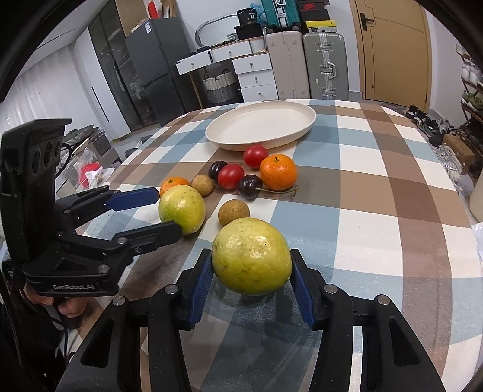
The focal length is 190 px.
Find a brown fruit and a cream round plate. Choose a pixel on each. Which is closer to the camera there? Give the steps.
Brown fruit: at (234, 210), depth ~ 16.3 cm
Cream round plate: at (270, 124), depth ~ 31.9 cm
Depths: 16.3 < 31.9
Closer to the camera: brown fruit
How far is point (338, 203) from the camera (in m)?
0.173
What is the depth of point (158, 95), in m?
1.702
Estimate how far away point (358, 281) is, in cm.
11.8
